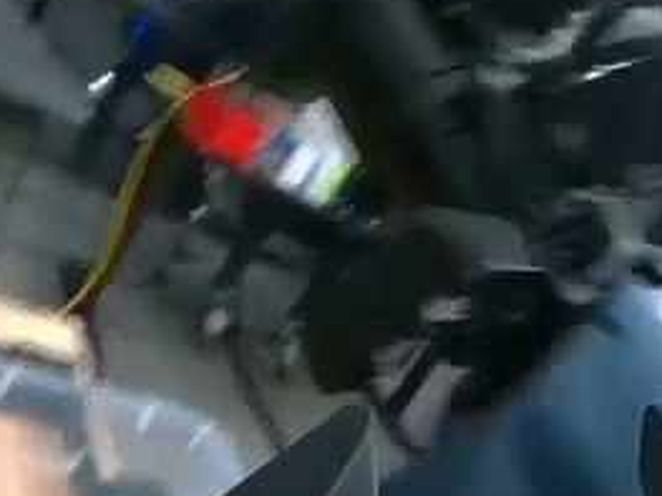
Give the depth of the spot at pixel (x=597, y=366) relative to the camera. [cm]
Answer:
approximately 20.2 cm
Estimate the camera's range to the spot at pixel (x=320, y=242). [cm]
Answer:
approximately 334.4 cm
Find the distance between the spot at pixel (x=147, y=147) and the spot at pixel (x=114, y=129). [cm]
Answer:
approximately 149.8 cm
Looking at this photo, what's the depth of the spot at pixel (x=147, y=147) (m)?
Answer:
approximately 2.623 m
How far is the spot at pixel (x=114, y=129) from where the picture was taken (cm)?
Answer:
approximately 403.3 cm
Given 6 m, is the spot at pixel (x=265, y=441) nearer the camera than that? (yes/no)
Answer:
yes
